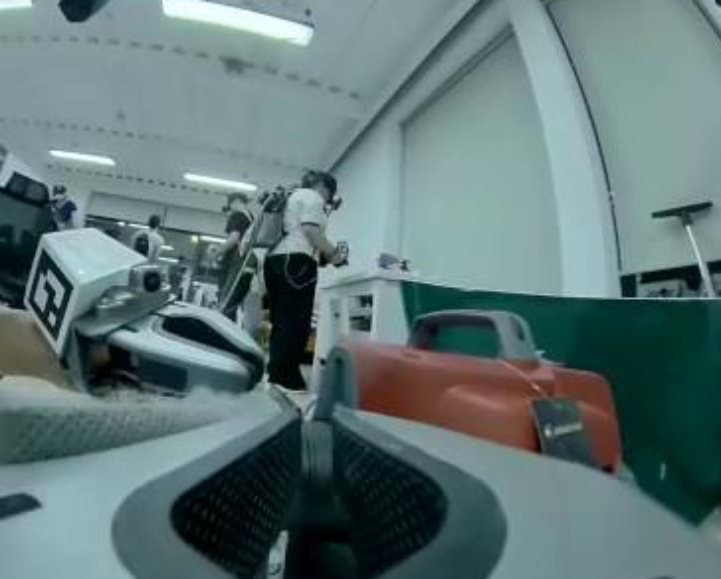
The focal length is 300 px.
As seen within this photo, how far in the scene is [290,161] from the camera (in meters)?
4.429

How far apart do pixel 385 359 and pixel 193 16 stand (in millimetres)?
2722

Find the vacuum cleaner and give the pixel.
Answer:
[476,397]

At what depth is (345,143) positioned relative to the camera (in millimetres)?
3569

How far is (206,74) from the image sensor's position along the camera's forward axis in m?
2.254

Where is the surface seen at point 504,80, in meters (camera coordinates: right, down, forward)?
(1.077, -1.451, 1.783)

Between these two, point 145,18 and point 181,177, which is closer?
point 145,18

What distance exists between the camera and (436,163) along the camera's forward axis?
7.978 ft

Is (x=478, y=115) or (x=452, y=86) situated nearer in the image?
(x=478, y=115)

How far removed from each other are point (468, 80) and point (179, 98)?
3.226m

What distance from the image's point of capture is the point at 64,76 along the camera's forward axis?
6.414 ft

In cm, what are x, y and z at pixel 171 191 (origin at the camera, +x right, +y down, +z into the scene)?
(-324.3, -167.6, 434.1)

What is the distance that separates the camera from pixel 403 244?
2734 millimetres

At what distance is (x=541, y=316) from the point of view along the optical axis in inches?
27.41

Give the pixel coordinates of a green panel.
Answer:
[654,346]

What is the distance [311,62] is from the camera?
7.986 ft

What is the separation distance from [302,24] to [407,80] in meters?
1.228

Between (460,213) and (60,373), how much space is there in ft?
7.520

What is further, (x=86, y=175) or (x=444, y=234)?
(x=86, y=175)
